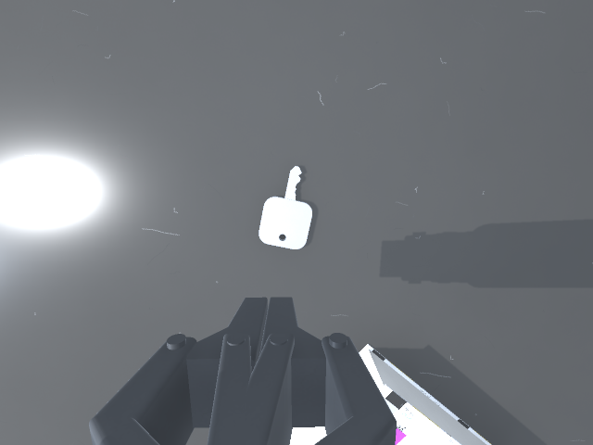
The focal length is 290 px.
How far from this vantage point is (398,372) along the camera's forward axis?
18.3cm

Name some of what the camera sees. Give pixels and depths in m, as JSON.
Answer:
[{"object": "key", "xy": [286, 217], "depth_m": 0.160}]

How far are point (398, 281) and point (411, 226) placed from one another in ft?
0.109

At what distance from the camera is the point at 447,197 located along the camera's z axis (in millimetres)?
164

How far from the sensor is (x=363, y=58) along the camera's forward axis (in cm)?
14.9

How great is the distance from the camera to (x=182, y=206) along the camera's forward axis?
0.161 metres

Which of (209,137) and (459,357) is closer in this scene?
(209,137)

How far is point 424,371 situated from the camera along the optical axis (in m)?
0.185

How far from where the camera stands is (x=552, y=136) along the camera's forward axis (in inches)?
6.24

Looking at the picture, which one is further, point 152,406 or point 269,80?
point 269,80

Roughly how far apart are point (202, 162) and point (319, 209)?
6.8 centimetres

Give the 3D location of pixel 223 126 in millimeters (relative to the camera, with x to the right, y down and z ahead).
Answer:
(-38, -50, 154)

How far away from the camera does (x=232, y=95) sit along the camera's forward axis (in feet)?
0.495

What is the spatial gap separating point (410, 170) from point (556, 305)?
12.6 cm

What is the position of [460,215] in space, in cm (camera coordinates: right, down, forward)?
(9.3, -0.4, 16.6)

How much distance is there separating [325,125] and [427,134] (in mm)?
55

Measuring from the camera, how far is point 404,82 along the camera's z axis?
15.2 centimetres

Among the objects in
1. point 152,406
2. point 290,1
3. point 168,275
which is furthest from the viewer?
point 168,275
